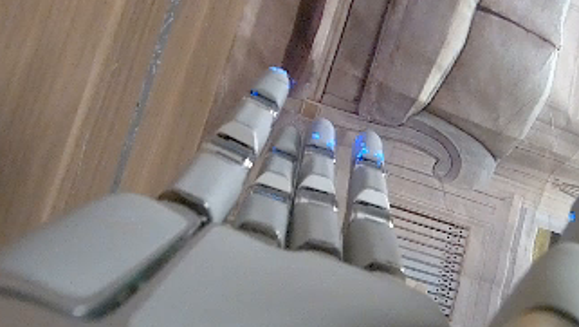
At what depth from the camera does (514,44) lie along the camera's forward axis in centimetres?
52.2

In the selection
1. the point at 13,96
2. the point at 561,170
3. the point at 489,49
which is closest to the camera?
the point at 13,96

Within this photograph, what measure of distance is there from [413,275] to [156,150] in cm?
41.4

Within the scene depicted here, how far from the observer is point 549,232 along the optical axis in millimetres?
616

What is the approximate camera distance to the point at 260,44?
1.872ft

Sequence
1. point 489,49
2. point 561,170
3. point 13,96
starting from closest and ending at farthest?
point 13,96, point 489,49, point 561,170

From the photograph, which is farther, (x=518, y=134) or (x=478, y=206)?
(x=478, y=206)

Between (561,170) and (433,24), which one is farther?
(561,170)

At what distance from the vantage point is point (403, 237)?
2.011 feet

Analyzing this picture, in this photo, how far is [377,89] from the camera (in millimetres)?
542

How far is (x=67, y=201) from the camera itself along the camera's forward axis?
27.8 centimetres

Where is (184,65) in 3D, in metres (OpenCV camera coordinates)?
(-0.096, -0.086, 0.408)

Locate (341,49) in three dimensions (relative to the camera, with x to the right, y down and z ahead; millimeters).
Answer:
(74, -143, 542)

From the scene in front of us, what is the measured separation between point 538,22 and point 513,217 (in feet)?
0.937

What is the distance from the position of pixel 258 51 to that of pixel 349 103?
0.463 ft

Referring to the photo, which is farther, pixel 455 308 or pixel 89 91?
pixel 455 308

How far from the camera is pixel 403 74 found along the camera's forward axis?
0.535 meters

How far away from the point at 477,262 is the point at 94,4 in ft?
1.967

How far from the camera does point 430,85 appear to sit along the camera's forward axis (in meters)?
0.537

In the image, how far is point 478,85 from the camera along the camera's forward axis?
53.4 cm

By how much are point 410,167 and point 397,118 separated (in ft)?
0.288

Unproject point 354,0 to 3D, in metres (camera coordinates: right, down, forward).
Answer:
(0.092, -0.205, 0.542)

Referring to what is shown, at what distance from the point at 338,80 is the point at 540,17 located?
31.0cm
